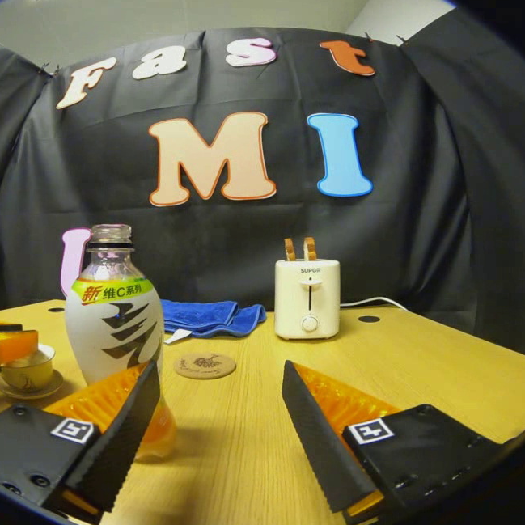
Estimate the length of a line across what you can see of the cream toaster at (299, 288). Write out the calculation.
Physical span: about 12.2 cm
Endpoints: (274, 288), (340, 288)
Apparent span = 340 - 274 = 66 px
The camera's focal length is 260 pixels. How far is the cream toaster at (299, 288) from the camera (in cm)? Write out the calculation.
Distance = focal length * physical span / apparent span = 260 * 12.2 / 66 = 48.1 cm
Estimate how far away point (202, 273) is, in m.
0.746
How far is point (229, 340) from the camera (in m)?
0.486
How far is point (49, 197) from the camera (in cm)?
84.0
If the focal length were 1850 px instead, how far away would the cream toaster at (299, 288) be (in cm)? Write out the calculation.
Distance = focal length * physical span / apparent span = 1850 * 12.2 / 66 = 342.0 cm
